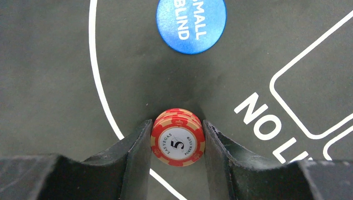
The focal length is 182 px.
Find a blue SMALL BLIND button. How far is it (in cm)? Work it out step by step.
Position in the image: (191, 23)
Edge pixels: (157, 27), (224, 27)
Apparent span = 224 − 157 = 67 px
Physical span ≈ 4.7 cm
Distance = focal length × physical span / apparent span = 182 × 4.7 / 67 = 12.8 cm
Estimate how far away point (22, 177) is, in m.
0.031
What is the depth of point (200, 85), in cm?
14.2
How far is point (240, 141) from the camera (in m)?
0.156
